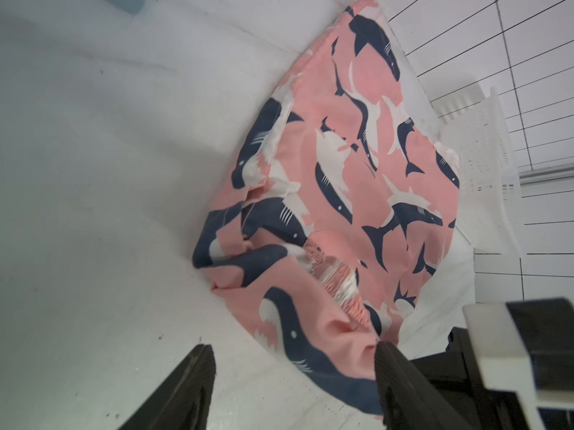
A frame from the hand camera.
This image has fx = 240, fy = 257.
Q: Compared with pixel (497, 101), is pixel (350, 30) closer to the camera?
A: yes
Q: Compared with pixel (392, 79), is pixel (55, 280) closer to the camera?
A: yes
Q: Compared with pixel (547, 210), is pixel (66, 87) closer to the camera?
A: yes
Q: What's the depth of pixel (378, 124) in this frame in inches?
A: 13 inches
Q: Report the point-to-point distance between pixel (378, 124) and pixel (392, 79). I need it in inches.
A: 4 inches
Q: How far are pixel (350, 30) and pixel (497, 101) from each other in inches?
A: 15 inches
